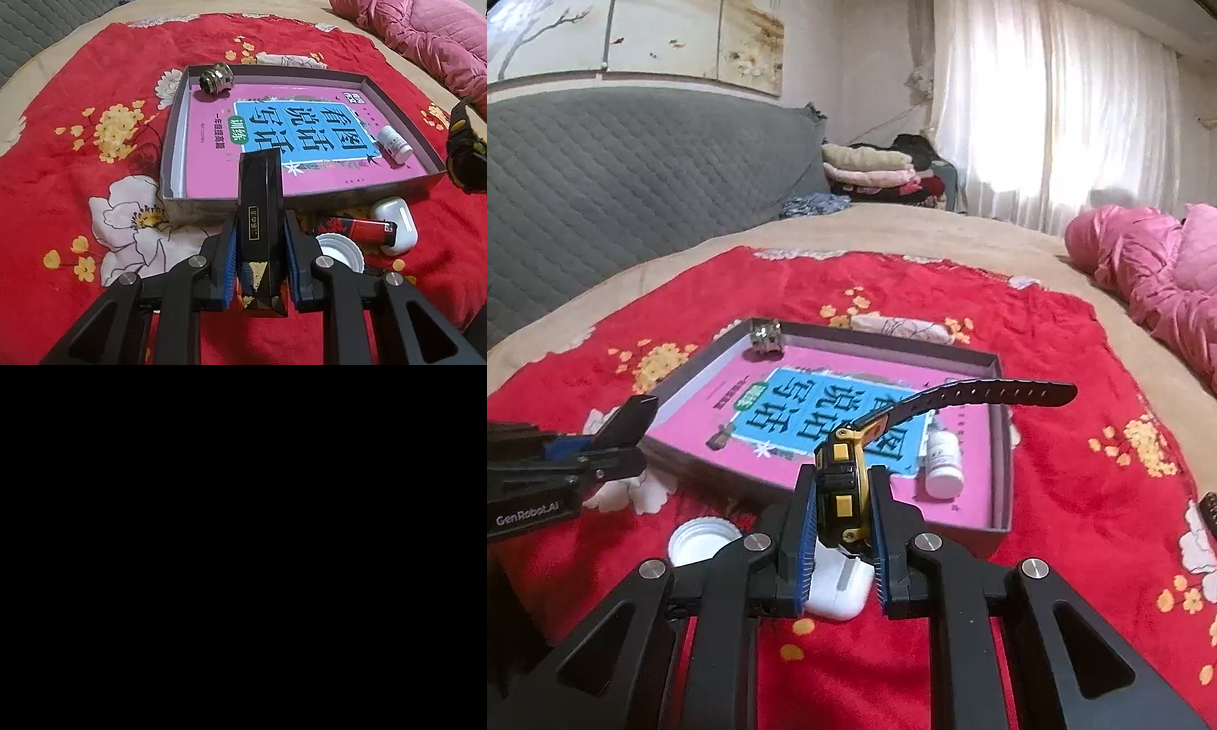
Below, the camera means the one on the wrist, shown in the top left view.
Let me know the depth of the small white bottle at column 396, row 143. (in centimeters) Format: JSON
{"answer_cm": 24.1}

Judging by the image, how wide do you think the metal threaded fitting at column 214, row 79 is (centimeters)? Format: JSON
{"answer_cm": 4.6}

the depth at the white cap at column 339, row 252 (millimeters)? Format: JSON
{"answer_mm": 176}

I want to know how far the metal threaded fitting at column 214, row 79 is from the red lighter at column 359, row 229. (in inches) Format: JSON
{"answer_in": 9.2}

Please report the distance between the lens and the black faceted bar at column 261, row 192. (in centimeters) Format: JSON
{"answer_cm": 10.7}

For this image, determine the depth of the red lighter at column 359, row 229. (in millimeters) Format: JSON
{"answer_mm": 180}

